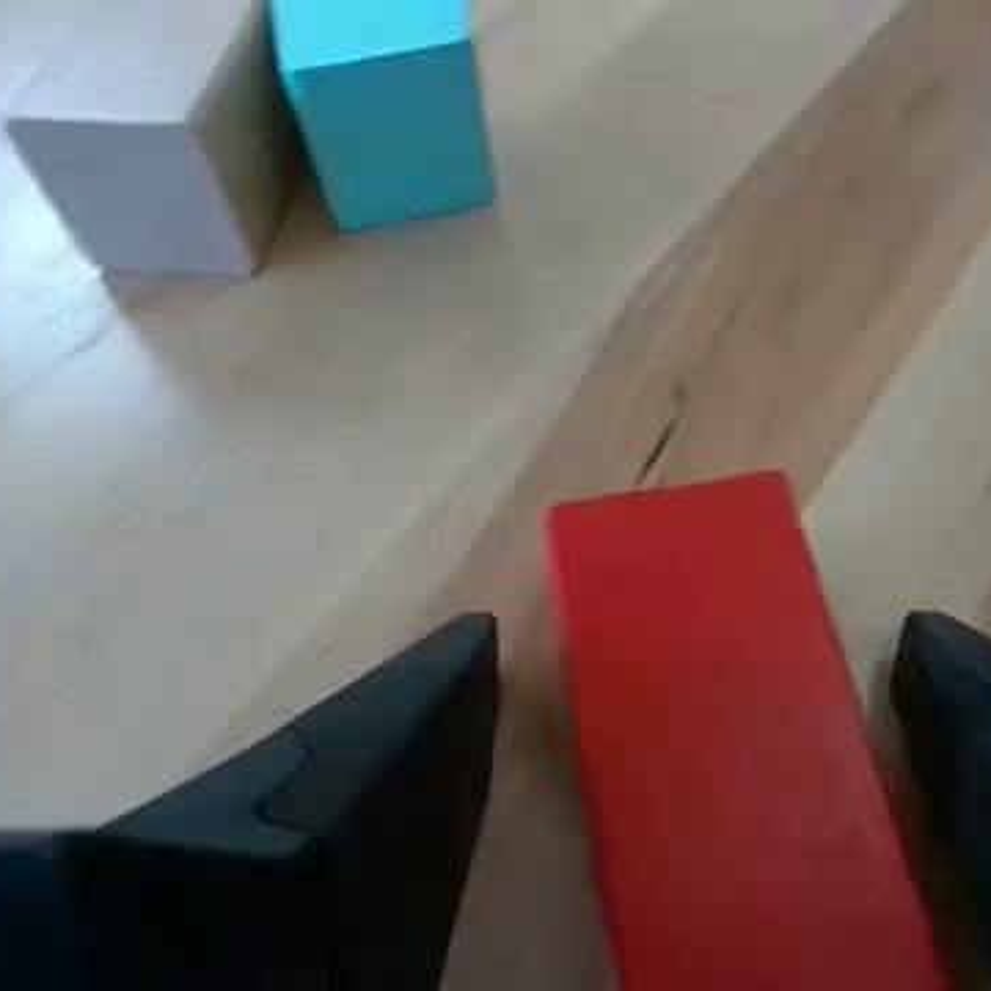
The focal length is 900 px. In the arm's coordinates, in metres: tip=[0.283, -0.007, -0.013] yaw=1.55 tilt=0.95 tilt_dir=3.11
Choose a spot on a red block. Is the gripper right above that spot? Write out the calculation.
Red block: pixel (750, 865)
Spot straight below the gripper: (712, 658)
Offset right in the image ≈ 0.001 m
Offset up in the image ≈ -0.027 m
Image right, in the arm's axes = (cos(yaw), sin(yaw)) = (cos(1.55), sin(1.55)) = (0.021, 1.000)
Image up, in the arm's axes = (-sin(yaw), cos(yaw)) = (-1.000, 0.021)
Move = offset right × image right + offset up × image up = 0.001 × (0.021, 1.000) + (-0.027) × (-1.000, 0.021) = (0.027, 0.000) m
New position = tip + move = (0.283, -0.007) + (0.027, 0.000) = (0.310, -0.007) m
Length of the move = √(0.027² + 0.000²) = 0.027 m
Lined up (within 0.02 m)? 0.027 ≥ 0.02, so no
